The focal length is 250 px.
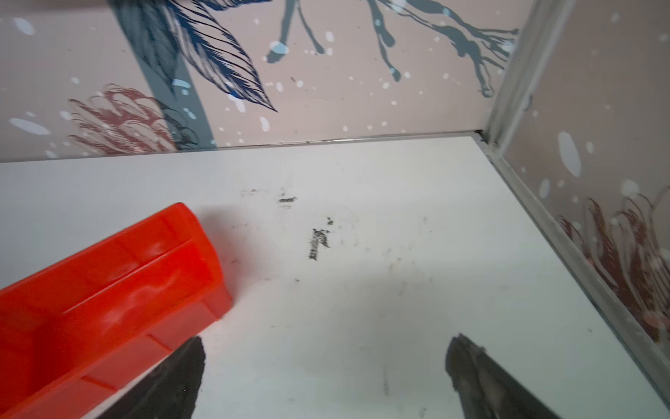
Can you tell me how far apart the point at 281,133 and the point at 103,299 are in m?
0.371

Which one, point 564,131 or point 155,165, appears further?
point 155,165

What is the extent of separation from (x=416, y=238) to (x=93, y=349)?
36.8 cm

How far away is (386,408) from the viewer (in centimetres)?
21.1

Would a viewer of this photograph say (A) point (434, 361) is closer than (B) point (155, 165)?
Yes

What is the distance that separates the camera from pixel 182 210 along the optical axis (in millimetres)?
287

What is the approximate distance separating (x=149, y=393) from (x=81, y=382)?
0.218 metres

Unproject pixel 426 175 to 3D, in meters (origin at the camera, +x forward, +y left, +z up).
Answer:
(0.404, -0.145, 0.052)

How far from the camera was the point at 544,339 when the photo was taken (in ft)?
0.794

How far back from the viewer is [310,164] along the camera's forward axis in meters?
0.437

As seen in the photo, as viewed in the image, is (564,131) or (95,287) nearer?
(95,287)

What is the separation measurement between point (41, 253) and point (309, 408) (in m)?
0.413

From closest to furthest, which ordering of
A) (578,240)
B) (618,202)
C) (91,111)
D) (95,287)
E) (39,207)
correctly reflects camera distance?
1. (95,287)
2. (618,202)
3. (578,240)
4. (39,207)
5. (91,111)

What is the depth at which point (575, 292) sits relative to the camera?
0.271m

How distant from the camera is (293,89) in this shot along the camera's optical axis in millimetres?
459

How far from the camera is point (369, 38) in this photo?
40.9 centimetres

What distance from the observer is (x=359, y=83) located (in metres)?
0.455

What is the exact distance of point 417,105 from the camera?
481mm

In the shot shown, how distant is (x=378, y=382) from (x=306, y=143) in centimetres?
41.8

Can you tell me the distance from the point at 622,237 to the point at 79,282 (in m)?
0.621

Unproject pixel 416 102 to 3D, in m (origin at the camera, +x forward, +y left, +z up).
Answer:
(0.478, -0.155, 0.191)

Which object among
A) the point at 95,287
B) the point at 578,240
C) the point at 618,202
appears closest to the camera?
the point at 95,287

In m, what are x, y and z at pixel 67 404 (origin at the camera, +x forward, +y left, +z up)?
(0.199, 0.220, -0.149)
